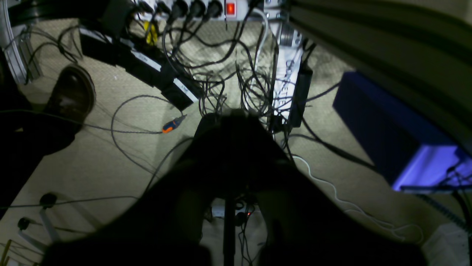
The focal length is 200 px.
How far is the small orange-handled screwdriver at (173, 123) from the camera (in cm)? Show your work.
Actual span: about 8.8 cm
Opposite edges: (161, 131), (184, 118)
Apparent span = sqrt((184 - 161)^2 + (131 - 118)^2) = 26 px
Depth = focal length * actual span / apparent span = 200 * 8.8 / 26 = 67.7 cm
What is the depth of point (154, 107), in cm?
60.9
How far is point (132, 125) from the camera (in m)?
0.648
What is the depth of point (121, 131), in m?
0.662
